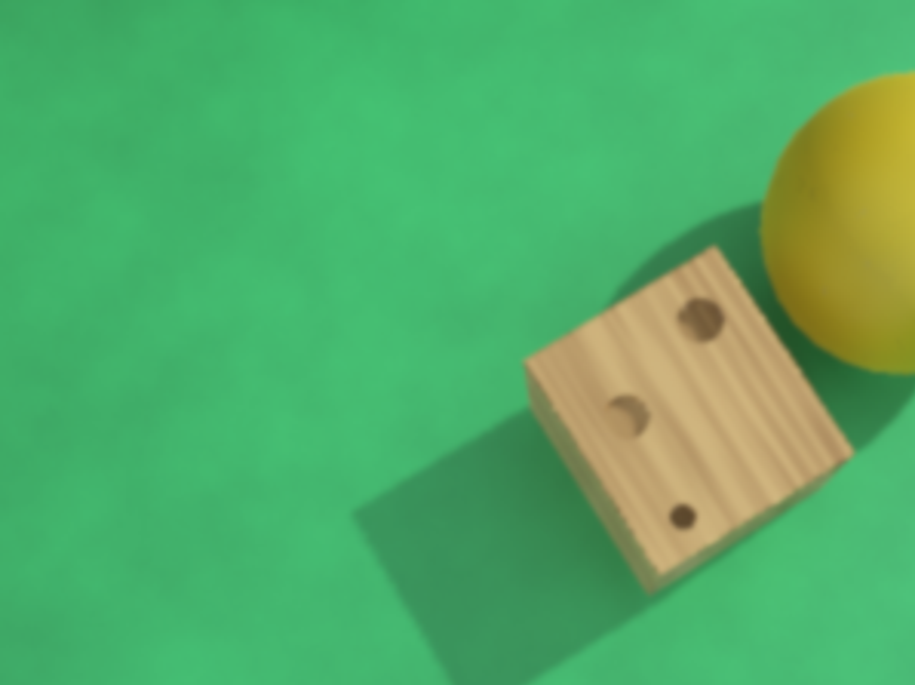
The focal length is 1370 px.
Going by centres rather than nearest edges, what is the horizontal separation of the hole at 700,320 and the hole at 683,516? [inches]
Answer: 1.9 inches
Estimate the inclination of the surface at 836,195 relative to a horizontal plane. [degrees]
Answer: 40 degrees
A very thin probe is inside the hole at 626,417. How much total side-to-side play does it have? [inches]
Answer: 0.4 inches
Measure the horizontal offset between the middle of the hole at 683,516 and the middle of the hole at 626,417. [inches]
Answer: 1.1 inches
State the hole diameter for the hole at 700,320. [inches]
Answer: 0.4 inches
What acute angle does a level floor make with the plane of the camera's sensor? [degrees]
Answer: 17 degrees
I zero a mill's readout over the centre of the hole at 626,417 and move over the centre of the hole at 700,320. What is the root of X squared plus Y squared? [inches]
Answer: 1.2 inches
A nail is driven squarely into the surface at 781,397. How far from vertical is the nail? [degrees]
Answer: 0 degrees
